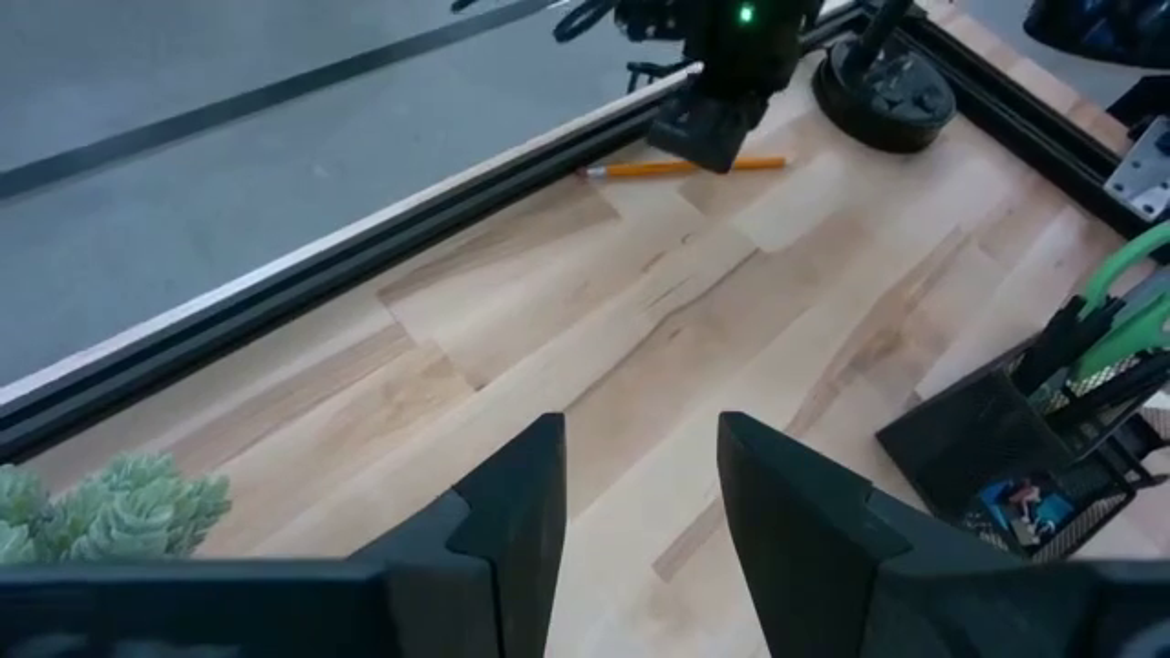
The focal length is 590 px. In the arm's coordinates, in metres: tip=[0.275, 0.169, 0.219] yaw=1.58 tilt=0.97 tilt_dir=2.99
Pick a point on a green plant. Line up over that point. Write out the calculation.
Green plant: at (136, 514)
Going straight down, the gripper lands at: (510, 625)
Gap right in the image ≈ -0.119 m
Gap up in the image ≈ 0.004 m
Image right, in the arm's axes = (cos(yaw), sin(yaw)) = (cos(1.58), sin(1.58)) = (-0.009, 1.000)
Image up, in the arm's axes = (-sin(yaw), cos(yaw)) = (-1.000, -0.009)
Move = gap right × image right + gap up × image up = -0.119 × (-0.009, 1.000) + 0.004 × (-1.000, -0.009) = (-0.003, -0.119) m
Target = tip + move = (0.275, 0.169) + (-0.003, -0.119) = (0.272, 0.050) m
Distance to move = √((-0.003)² + (-0.119)²) = 0.119 m
Lined up before moving (within 0.02 m)? 0.119 ≥ 0.02, so no
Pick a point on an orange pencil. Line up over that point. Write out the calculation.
Orange pencil: at (651, 170)
Going straight down, the gripper lands at: (510, 625)
Gap right in the image ≈ 0.079 m
Gap up in the image ≈ 0.312 m
Image right, in the arm's axes = (cos(yaw), sin(yaw)) = (cos(1.58), sin(1.58)) = (-0.009, 1.000)
Image up, in the arm's axes = (-sin(yaw), cos(yaw)) = (-1.000, -0.009)
Move = gap right × image right + gap up × image up = 0.079 × (-0.009, 1.000) + 0.312 × (-1.000, -0.009) = (-0.313, 0.076) m
Target = tip + move = (0.275, 0.169) + (-0.313, 0.076) = (-0.038, 0.245) m
Distance to move = √((-0.313)² + 0.076²) = 0.322 m
Lined up before moving (within 0.02 m)? 0.322 ≥ 0.02, so no
